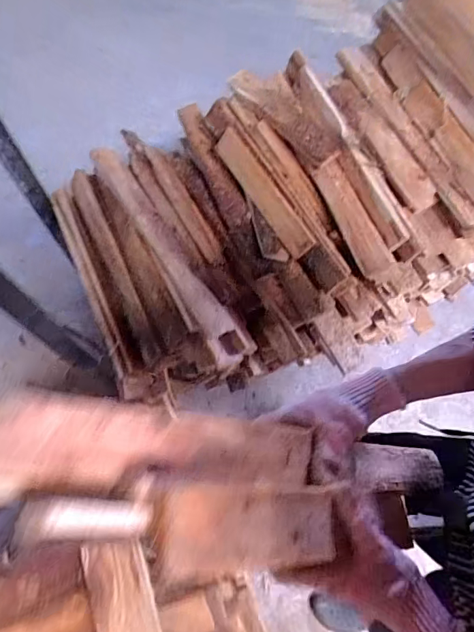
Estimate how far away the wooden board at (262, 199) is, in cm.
88.1
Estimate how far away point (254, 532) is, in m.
0.318
